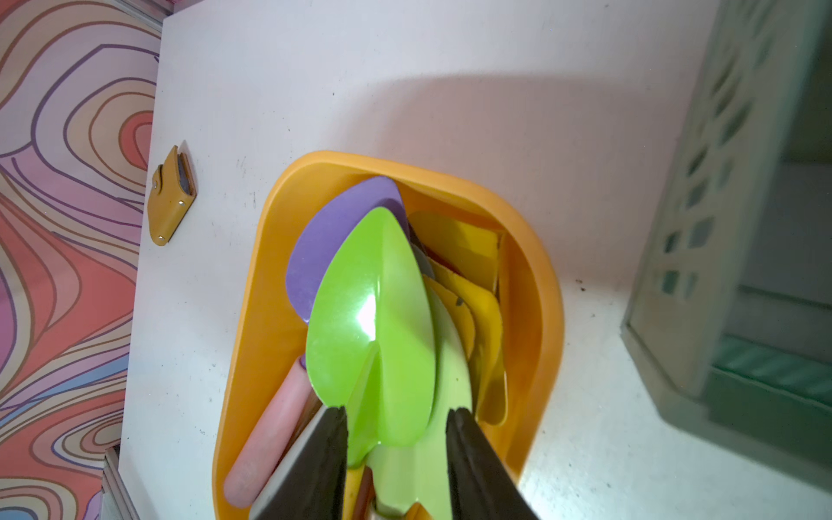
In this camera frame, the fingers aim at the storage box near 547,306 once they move up.
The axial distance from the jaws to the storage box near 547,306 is 1.4cm.
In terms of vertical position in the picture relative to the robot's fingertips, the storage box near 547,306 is further up.
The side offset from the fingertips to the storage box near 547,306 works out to 4.5cm right.
